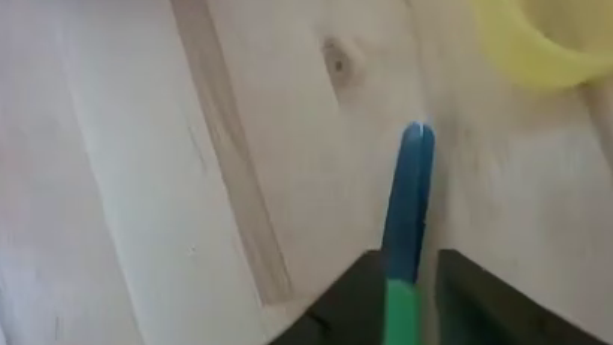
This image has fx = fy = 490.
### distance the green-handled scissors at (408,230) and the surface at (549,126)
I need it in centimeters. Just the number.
5.4

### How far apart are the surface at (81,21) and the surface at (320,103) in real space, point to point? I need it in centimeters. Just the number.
9.0

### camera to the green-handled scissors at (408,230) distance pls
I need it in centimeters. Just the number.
14.4

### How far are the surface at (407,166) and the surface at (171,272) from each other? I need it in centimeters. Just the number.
8.6

